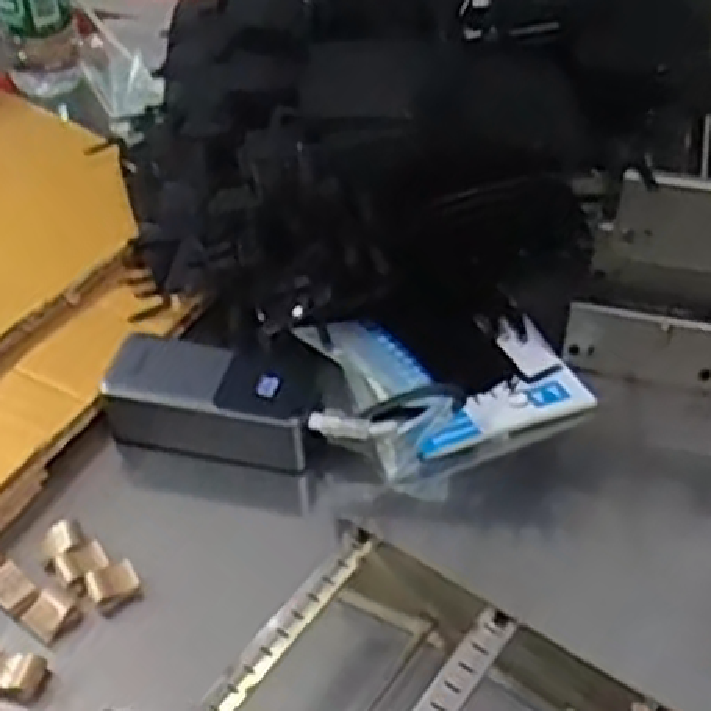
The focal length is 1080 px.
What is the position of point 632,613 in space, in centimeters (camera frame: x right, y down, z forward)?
(21.4, 19.9, 83.3)

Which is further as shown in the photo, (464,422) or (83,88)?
(83,88)

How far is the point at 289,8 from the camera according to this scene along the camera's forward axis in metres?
0.751

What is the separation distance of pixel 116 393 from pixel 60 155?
264 millimetres

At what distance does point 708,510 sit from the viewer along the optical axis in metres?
0.787

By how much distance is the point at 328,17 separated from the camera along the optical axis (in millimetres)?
742

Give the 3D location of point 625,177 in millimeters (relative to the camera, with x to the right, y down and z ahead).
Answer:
(151, -99, 594)

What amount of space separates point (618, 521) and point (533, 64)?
351 mm

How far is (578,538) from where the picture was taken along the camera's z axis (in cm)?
82.0

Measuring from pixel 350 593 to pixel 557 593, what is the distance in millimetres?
284

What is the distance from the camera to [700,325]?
2.221ft

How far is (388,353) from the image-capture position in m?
0.716

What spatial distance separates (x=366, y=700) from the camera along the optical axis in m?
0.591

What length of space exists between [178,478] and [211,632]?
117mm

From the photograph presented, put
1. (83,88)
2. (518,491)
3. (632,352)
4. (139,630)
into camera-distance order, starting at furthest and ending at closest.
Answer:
(83,88), (518,491), (632,352), (139,630)

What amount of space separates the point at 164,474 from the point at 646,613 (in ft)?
1.269

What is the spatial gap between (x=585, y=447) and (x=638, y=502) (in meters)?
0.066

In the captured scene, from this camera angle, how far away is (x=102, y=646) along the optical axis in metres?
0.615

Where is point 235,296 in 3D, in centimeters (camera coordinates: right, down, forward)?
(-8.2, -4.1, 74.6)

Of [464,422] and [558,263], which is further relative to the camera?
[558,263]

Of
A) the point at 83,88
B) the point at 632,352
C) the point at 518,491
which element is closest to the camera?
the point at 632,352

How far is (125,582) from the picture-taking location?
24.61 inches

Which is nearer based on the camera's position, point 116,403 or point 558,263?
point 116,403
